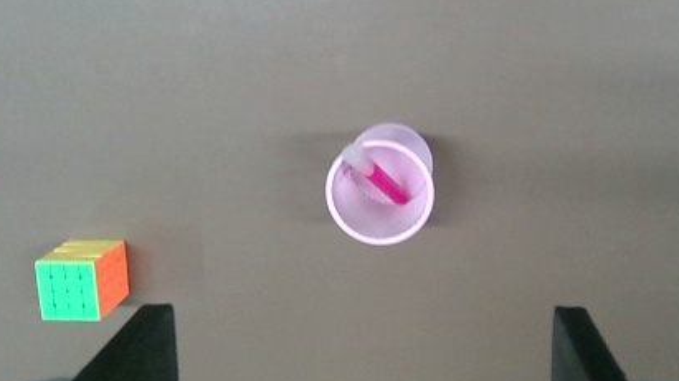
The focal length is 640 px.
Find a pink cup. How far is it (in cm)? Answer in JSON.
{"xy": [360, 210], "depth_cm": 58.9}
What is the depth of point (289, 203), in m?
0.640
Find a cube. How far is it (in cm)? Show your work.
Pixel: (81, 279)
Opposite edges: (81, 239), (81, 320)
Apparent size = 320 - 239 = 81 px
Real size ≈ 8.1 cm
Depth = focal length * real size / apparent size = 640 * 8.1 / 81 = 64.0 cm
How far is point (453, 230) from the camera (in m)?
0.631
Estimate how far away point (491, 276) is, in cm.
63.4
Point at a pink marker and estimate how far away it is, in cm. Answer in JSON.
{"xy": [354, 155], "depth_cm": 54.2}
